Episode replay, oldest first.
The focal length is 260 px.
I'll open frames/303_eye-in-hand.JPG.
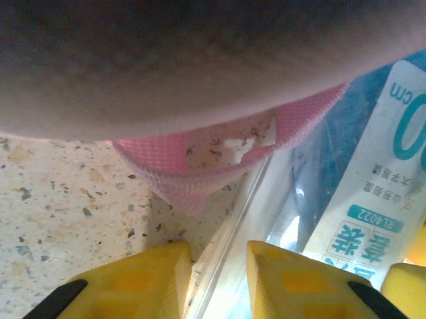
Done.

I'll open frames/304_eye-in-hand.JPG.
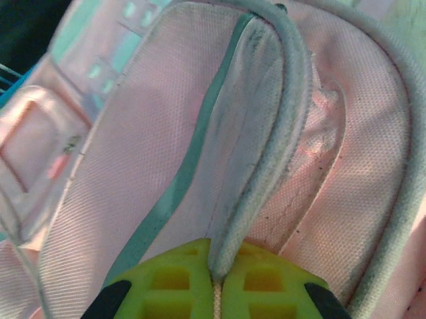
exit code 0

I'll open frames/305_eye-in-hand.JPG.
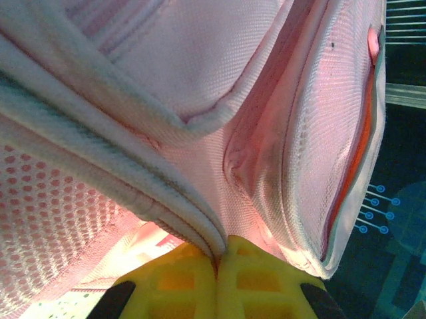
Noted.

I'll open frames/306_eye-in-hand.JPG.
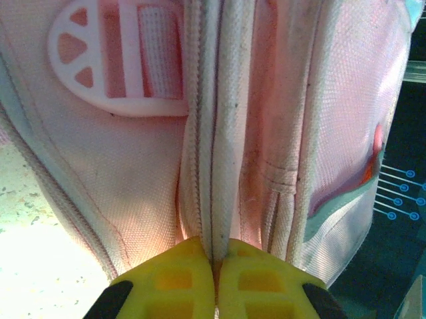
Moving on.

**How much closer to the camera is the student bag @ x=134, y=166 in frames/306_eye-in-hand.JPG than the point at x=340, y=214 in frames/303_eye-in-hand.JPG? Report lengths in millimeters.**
22

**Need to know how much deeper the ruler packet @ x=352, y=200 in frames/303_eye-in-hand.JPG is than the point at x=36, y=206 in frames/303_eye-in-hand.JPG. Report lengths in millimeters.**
34

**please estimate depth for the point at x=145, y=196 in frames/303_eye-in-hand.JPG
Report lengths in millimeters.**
83

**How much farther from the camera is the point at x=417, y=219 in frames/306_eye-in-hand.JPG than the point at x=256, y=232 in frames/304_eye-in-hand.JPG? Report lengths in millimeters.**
497

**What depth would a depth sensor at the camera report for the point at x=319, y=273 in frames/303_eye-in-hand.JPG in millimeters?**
67

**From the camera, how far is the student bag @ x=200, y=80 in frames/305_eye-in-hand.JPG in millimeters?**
84

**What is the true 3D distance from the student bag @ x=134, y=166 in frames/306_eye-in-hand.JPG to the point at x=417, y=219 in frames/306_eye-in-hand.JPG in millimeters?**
714

